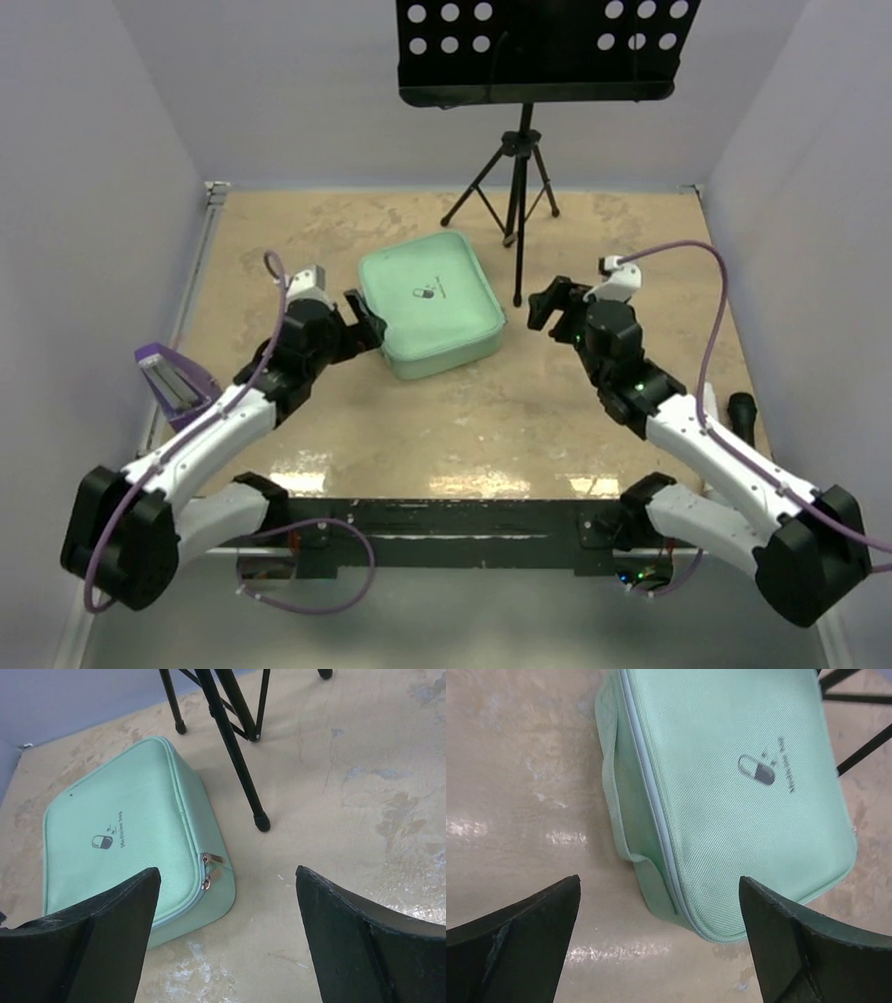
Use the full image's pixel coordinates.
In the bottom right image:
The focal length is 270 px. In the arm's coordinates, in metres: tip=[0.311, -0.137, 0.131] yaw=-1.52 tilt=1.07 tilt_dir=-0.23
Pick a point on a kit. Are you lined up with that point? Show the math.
Kit: pixel (739, 794)
Where the gripper would land, going straight down: (605, 882)
Gap right in the image ≈ 0.078 m
Gap up in the image ≈ 0.067 m
Image right, in the arm's axes = (cos(yaw), sin(yaw)) = (cos(-1.52), sin(-1.52)) = (0.051, -0.999)
Image up, in the arm's axes = (-sin(yaw), cos(yaw)) = (0.999, 0.051)
Move = gap right × image right + gap up × image up = 0.078 × (0.051, -0.999) + 0.067 × (0.999, 0.051) = (0.071, -0.075) m
New position = tip + move = (0.311, -0.137) + (0.071, -0.075) = (0.382, -0.212) m
Distance to move = √(0.071² + (-0.075)²) = 0.103 m
Lined up (within 0.02 m)? 0.103 ≥ 0.02, so no
